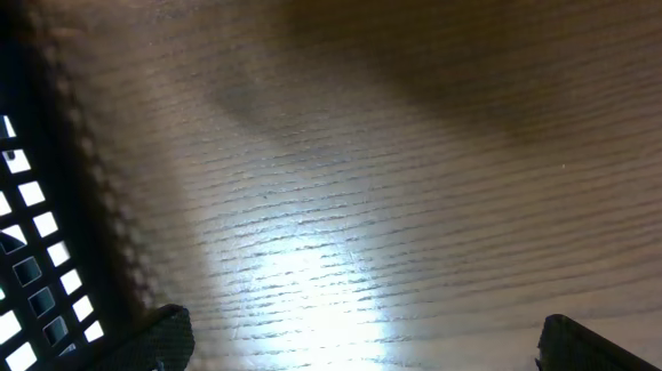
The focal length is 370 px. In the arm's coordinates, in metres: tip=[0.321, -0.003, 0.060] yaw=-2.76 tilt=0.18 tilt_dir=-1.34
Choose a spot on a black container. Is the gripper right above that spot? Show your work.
Black container: at (28, 274)
Where the gripper would land: (359, 240)
Gap right in the image: about -0.117 m
Gap up in the image: about 0.001 m
Image right, in the arm's axes = (cos(yaw), sin(yaw)) = (cos(-2.76), sin(-2.76)) = (-0.928, -0.372)
Image up, in the arm's axes = (-sin(yaw), cos(yaw)) = (0.372, -0.928)
Move = gap right * image right + gap up * image up = -0.117 * (-0.928, -0.372) + 0.001 * (0.372, -0.928) = (0.109, 0.043) m
Goal = tip + move = (0.321, -0.003) + (0.109, 0.043) = (0.430, 0.040) m
Distance to move = sqrt(0.109^2 + 0.043^2) = 0.117 m
Lined up (within 0.02 m)? 0.117 >= 0.02, so no
